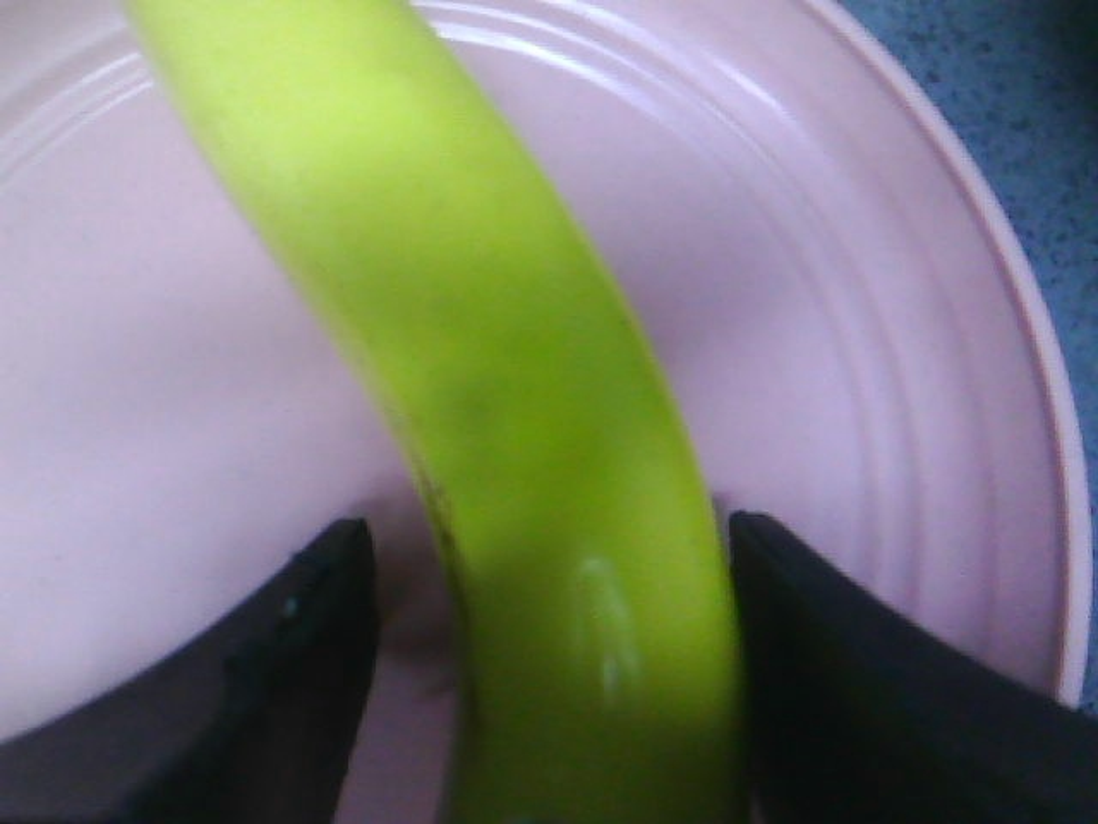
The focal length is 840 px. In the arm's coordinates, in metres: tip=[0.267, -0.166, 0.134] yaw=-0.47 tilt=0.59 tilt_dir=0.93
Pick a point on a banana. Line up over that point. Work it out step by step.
Banana: at (515, 445)
Spot straight below the gripper: (547, 618)
Offset right in the picture ≈ -0.008 m
Offset up in the picture ≈ 0.020 m
Picture right, in the arm's axes = (cos(yaw), sin(yaw)) = (cos(-0.47), sin(-0.47)) = (0.892, -0.453)
Picture up, in the arm's axes = (-sin(yaw), cos(yaw)) = (0.453, 0.892)
Move = offset right × picture right + offset up × picture up = -0.008 × (0.892, -0.453) + 0.020 × (0.453, 0.892) = (0.002, 0.021) m
New position = tip + move = (0.267, -0.166) + (0.002, 0.021) = (0.269, -0.145) m
Distance to move = √(0.002² + 0.021²) = 0.021 m
Lined up to begin with (within 0.02 m)? 0.021 ≥ 0.02, so no
